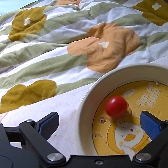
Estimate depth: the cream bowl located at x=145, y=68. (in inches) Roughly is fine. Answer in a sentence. In camera coordinates, the cream bowl located at x=145, y=68 has a depth of 9 inches.
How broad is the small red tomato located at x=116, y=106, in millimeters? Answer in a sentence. The width of the small red tomato located at x=116, y=106 is 33 millimeters.
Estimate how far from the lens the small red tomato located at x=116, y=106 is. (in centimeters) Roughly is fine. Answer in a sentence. Measured from the camera, the small red tomato located at x=116, y=106 is 21 centimeters away.
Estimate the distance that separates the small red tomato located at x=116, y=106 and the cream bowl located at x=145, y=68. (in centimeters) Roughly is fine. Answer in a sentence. Taking depth into account, the small red tomato located at x=116, y=106 and the cream bowl located at x=145, y=68 are 8 centimeters apart.
